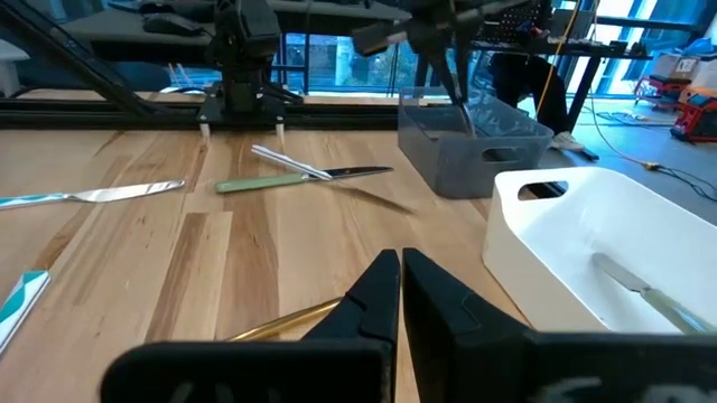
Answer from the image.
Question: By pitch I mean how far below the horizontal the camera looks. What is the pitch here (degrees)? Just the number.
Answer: 32

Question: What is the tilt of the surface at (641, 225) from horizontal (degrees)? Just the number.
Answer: 89

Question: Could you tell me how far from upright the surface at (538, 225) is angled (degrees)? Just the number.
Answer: 14

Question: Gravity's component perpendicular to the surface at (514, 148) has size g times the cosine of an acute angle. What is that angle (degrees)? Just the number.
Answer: 90

